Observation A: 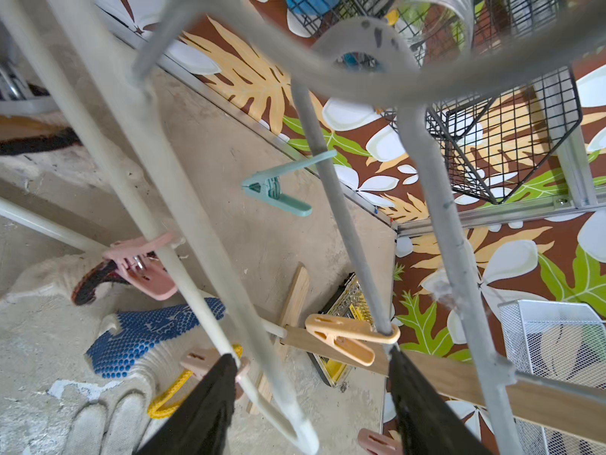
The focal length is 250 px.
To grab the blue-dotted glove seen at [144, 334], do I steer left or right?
For the blue-dotted glove seen at [144, 334], it's left.
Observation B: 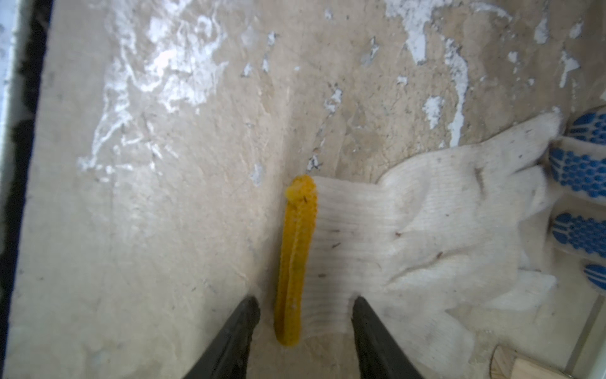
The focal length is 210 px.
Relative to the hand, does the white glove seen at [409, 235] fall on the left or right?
Right, judging by the image.
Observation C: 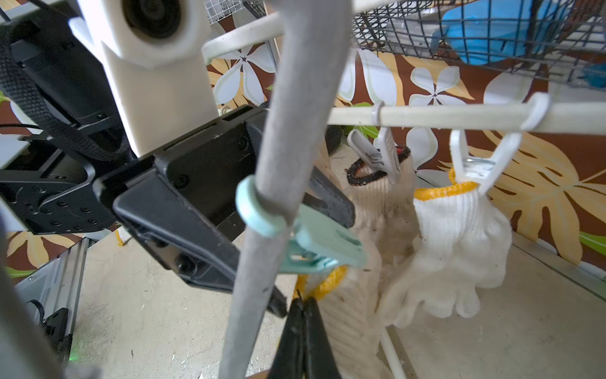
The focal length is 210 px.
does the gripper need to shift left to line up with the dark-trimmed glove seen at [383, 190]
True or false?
false
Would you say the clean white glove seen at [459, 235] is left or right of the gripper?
Hmm, right.
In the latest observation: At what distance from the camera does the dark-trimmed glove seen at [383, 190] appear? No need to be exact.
0.17 meters.
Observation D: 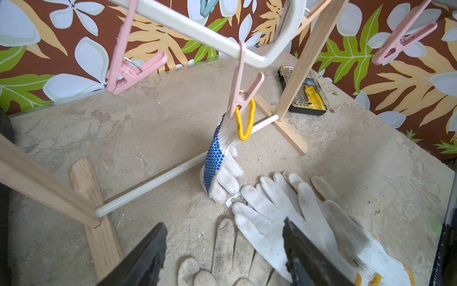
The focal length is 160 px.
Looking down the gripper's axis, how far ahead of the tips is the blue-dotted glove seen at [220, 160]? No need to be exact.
Around 0.11 meters forward.
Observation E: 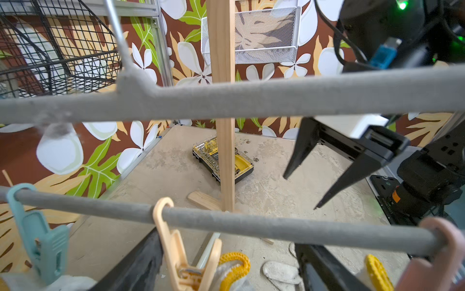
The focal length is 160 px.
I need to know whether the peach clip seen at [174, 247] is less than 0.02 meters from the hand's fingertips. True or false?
false
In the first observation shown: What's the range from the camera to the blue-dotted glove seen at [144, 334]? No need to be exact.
It's 0.29 meters away.
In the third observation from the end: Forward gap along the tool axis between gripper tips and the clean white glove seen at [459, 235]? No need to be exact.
The clean white glove seen at [459, 235]: 0.06 meters.
